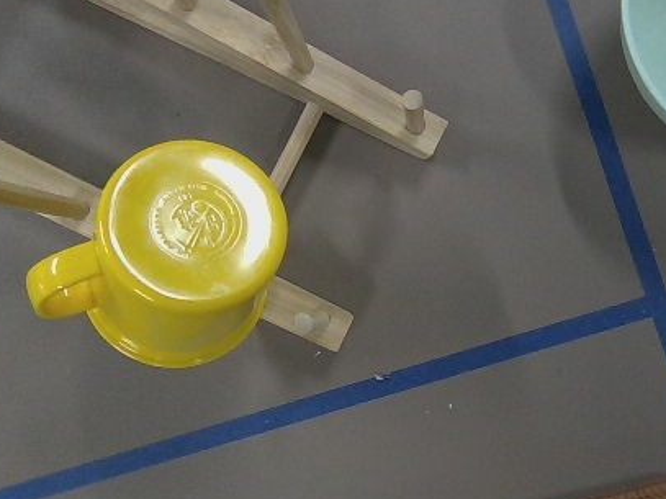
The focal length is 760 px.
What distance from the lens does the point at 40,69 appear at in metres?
0.397

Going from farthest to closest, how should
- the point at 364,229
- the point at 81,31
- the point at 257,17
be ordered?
the point at 81,31
the point at 364,229
the point at 257,17

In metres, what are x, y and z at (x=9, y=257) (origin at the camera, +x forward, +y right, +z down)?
(0.393, -0.161, 0.004)

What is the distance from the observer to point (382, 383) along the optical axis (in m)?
0.364

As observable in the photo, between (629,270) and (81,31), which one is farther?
(81,31)

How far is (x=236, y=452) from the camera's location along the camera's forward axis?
1.219 ft

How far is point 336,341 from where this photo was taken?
351 millimetres

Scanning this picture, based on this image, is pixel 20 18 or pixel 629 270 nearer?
pixel 629 270

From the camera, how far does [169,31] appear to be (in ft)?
1.232

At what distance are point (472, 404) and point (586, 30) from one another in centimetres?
19.0

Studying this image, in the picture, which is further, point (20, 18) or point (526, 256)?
point (20, 18)

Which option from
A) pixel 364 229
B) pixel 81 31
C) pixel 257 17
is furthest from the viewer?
pixel 81 31

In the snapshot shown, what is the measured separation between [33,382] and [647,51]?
329 mm

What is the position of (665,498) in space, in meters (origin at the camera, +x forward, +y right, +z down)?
(0.331, 0.148, 0.111)

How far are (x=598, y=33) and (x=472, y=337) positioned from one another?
16.0 centimetres

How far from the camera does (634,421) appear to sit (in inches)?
13.63

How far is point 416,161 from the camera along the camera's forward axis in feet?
1.207

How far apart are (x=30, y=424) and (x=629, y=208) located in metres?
0.308

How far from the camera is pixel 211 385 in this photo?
1.231 feet

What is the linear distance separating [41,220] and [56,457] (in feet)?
0.382

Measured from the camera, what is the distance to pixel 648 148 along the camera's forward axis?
1.154 ft

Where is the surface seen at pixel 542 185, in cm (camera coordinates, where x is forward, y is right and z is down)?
(35.9, 10.1, -3.1)

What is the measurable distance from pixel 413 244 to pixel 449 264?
0.065ft
